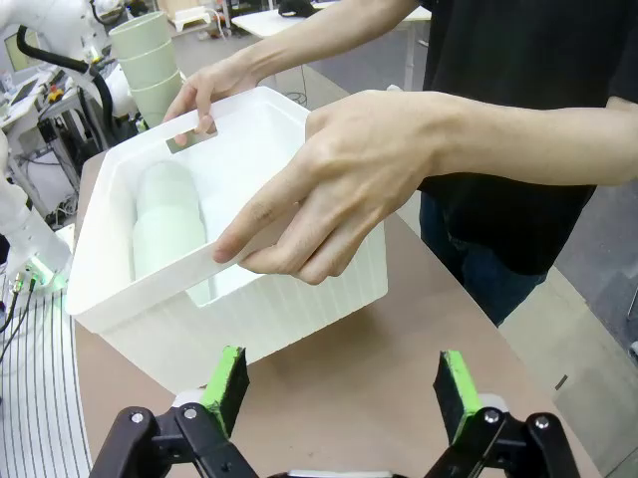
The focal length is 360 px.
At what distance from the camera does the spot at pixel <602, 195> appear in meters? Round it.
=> About 1.69 meters
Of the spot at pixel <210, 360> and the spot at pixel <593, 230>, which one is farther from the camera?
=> The spot at pixel <593, 230>
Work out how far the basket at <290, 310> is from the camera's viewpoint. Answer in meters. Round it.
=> About 0.31 meters
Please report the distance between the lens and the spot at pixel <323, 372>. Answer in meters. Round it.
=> About 0.45 meters
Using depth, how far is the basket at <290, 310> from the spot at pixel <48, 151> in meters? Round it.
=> About 2.52 meters
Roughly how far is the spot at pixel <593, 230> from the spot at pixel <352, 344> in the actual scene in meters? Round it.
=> About 2.12 meters
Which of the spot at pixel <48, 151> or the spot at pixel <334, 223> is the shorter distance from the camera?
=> The spot at pixel <334, 223>
